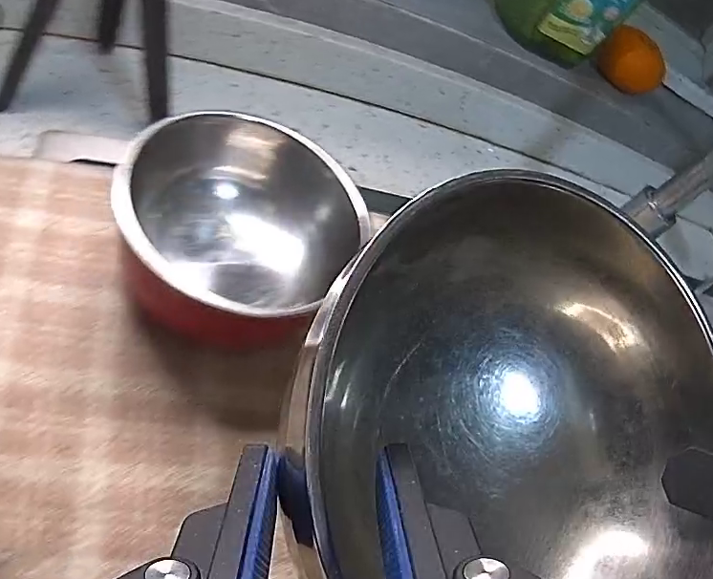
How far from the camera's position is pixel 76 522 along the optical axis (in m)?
0.192

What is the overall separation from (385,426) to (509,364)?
4.6 cm

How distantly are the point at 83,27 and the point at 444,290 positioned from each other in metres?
0.344

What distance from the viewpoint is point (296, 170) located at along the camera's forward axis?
0.909 feet

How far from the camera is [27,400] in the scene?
0.207 metres

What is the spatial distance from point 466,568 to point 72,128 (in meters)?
0.337

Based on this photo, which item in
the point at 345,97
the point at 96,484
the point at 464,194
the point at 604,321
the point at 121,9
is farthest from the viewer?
the point at 345,97

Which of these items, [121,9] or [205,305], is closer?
[205,305]

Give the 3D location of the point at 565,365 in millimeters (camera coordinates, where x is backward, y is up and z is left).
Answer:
(-172, -23, -64)

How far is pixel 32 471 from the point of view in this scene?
0.194m

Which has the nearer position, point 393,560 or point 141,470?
point 393,560

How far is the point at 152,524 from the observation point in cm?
20.5

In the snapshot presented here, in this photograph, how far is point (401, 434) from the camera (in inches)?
5.65

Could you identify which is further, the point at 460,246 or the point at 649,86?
the point at 649,86

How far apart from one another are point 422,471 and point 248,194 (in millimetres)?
175

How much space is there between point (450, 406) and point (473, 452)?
0.015 metres

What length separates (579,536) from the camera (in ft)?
0.514

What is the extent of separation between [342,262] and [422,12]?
0.252 metres

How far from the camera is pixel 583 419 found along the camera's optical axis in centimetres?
17.1

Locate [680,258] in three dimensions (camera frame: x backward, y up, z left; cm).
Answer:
(-58.0, 3.7, -36.0)

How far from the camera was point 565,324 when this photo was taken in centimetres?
17.2

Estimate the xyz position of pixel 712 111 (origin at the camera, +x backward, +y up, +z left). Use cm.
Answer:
(-64.6, 23.7, -47.1)

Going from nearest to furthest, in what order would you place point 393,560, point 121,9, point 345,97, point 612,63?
point 393,560
point 121,9
point 345,97
point 612,63
